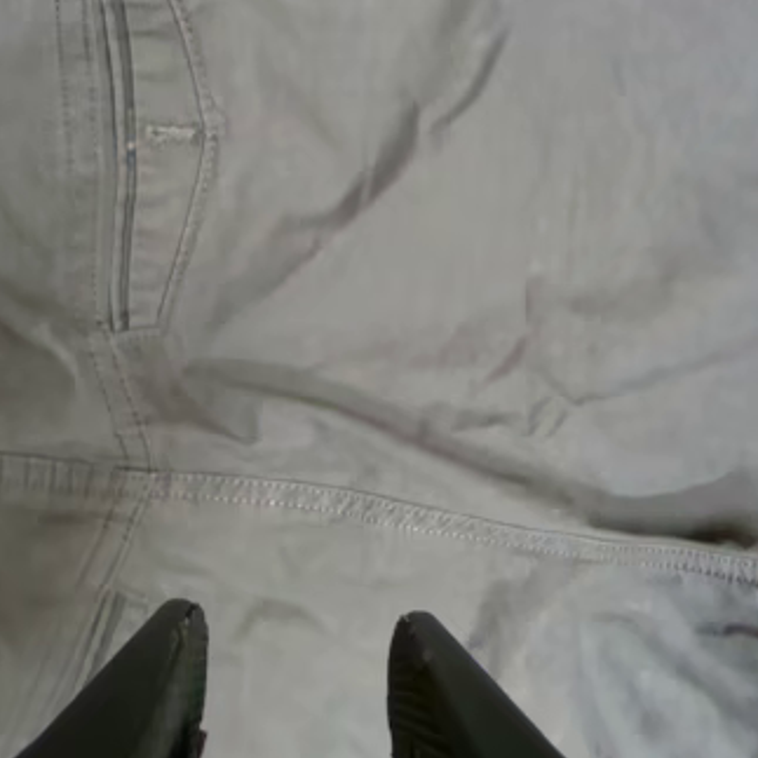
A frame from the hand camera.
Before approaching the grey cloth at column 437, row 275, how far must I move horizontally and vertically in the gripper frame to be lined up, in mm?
To line the gripper up with the grey cloth at column 437, row 275 in its own frame, it should move 52 millimetres right and 24 millimetres down.
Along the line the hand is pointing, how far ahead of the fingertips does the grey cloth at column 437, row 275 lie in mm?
Looks like 208 millimetres.
